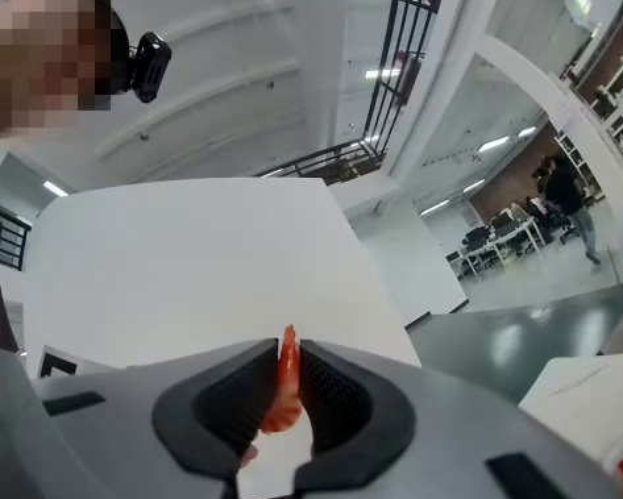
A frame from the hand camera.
Depth order question: does the spot at <221, 166> come after the spot at <220, 108> going away from the camera?
A) No
B) Yes
B
The spot at <354, 145> or the spot at <211, 283>: which one is nearer the camera?
A) the spot at <354, 145>
B) the spot at <211, 283>
B
How much extra depth does the spot at <269, 113> have over the spot at <245, 100>?
A) 2.1 ft
B) 3.2 ft
C) 1.4 ft
D) 5.0 ft
A
